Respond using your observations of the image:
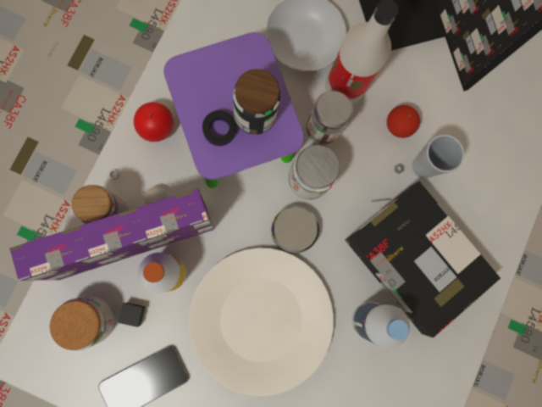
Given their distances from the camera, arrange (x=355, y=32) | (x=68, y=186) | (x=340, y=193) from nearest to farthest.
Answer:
(x=355, y=32) < (x=340, y=193) < (x=68, y=186)

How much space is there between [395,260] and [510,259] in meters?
0.24

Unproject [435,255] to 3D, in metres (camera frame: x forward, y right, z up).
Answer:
(0.932, 0.288, -0.091)

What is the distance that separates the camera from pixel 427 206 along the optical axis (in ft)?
3.09

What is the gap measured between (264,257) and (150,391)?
0.30 metres

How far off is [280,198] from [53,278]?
1.365 feet

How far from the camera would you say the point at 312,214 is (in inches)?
37.68

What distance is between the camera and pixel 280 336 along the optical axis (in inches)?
37.54

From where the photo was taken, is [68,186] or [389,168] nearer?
[389,168]

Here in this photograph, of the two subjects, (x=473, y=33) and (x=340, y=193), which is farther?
(x=340, y=193)

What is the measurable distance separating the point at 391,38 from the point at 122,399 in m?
0.83

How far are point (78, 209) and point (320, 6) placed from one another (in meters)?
0.59

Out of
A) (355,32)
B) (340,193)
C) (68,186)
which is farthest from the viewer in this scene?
(68,186)

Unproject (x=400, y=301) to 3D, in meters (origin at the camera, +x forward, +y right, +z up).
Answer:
(0.940, 0.228, -0.172)

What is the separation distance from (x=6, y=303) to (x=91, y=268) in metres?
0.84

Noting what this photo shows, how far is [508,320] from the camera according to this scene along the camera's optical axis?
1.67 metres

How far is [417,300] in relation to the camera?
91.9cm

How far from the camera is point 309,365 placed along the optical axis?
936 mm

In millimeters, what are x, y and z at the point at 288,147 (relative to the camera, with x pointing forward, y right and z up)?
(867, 28, 92)

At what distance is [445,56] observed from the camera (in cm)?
104.9

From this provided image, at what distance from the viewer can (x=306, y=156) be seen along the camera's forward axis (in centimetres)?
88.3

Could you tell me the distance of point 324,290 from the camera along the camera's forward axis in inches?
37.48
